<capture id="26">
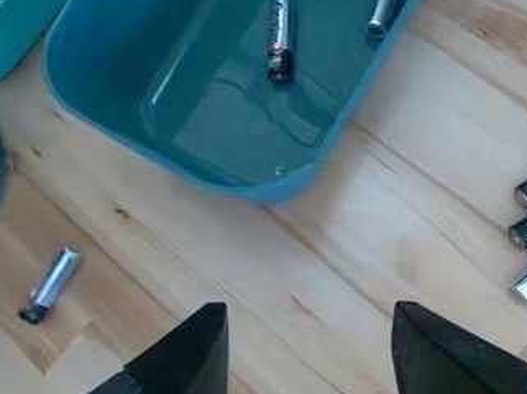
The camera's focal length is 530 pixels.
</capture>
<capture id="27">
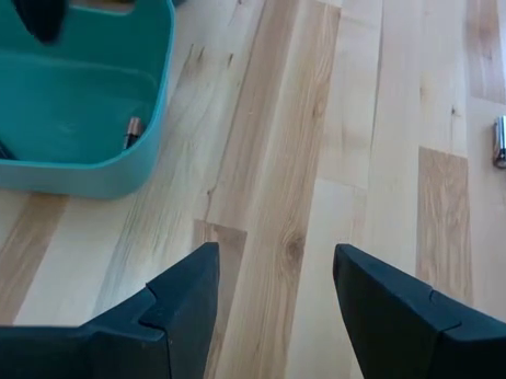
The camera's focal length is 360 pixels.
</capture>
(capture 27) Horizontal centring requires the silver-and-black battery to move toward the left.
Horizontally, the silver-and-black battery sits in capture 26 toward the left.
